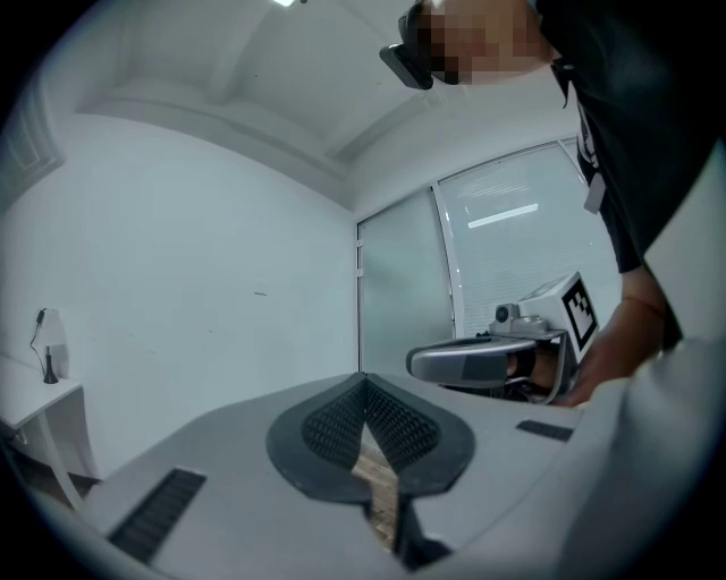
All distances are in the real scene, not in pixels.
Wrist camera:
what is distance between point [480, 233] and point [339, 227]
About 134.3 cm
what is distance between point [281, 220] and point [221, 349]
About 108.6 cm
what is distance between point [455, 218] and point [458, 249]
About 27.3 cm
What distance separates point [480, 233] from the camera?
About 106.6 cm
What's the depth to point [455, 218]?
About 119.8 cm
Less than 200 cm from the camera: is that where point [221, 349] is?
Yes
